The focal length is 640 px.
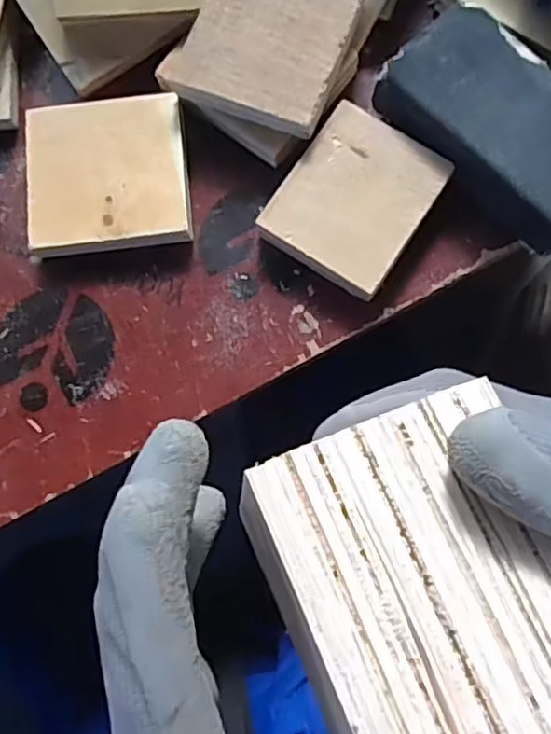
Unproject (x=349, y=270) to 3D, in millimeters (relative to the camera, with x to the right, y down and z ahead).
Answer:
(41, -53, 347)

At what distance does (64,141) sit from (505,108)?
252 millimetres

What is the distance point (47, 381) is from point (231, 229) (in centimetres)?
13.7

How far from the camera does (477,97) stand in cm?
34.0

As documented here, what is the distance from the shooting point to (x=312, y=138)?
0.36m

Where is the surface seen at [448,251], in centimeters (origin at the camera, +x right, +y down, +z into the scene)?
(10.1, -6.7, 36.4)

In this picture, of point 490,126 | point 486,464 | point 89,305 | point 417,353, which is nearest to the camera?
point 486,464

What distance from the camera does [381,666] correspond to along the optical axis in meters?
0.16

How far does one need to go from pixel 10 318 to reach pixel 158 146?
13.1 cm

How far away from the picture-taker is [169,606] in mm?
167

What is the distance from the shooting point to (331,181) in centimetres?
35.5

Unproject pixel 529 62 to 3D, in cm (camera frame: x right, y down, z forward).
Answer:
(14.1, -17.0, 34.3)

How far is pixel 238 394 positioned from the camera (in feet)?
1.19

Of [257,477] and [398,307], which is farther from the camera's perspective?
[398,307]

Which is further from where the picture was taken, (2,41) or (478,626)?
(2,41)

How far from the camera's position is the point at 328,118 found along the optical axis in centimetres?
36.0

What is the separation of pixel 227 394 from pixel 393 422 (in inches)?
7.72

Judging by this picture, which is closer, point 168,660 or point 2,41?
point 168,660

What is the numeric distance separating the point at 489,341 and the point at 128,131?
739mm

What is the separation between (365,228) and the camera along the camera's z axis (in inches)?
13.79

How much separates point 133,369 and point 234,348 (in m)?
0.06

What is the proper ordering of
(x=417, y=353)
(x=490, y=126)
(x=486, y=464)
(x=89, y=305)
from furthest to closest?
(x=417, y=353), (x=89, y=305), (x=490, y=126), (x=486, y=464)

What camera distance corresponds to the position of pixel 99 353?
370 millimetres
